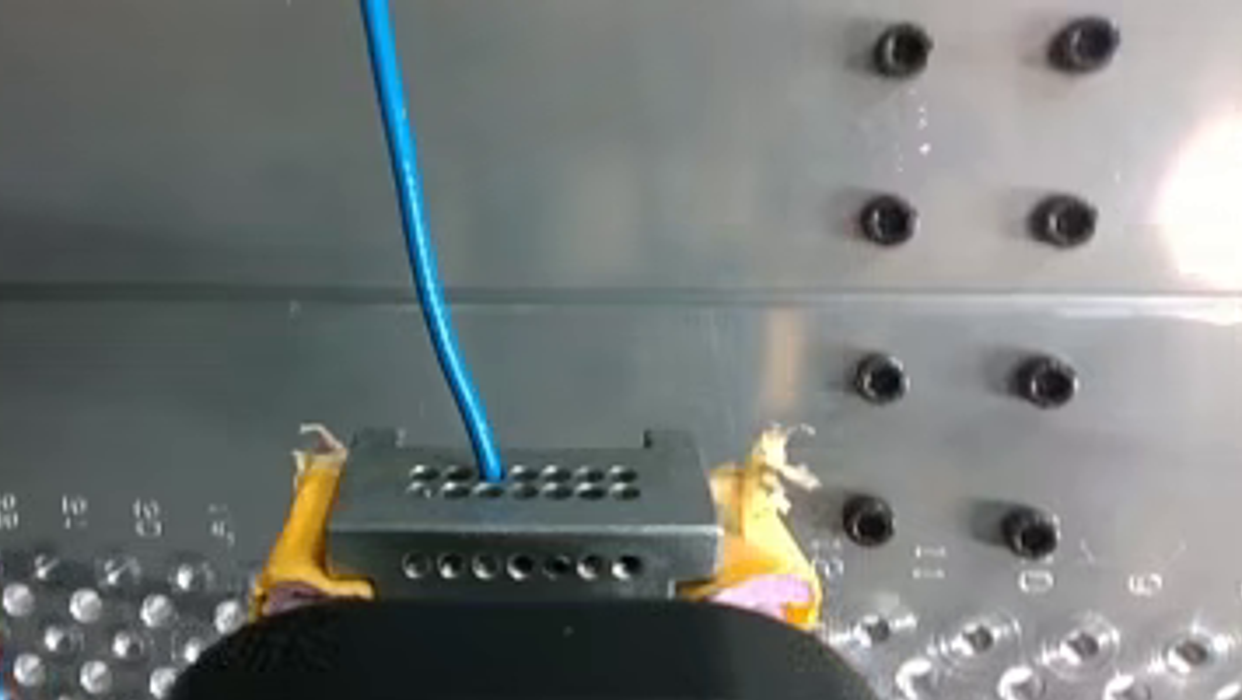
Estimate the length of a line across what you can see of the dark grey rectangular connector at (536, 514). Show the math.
Physical span ~ 4.2 cm
Edge pixels: (334, 514), (711, 514)
Span in the image = 711 - 334 = 377 px
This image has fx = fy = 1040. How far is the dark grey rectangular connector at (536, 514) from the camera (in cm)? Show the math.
Distance = focal length * physical span / span in the image = 1040 * 4.2 / 377 = 11.6 cm
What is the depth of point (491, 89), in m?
0.21
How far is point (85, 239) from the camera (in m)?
0.24
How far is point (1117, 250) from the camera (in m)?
0.19
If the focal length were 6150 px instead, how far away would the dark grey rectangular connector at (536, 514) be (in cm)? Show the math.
Distance = focal length * physical span / span in the image = 6150 * 4.2 / 377 = 68.5 cm
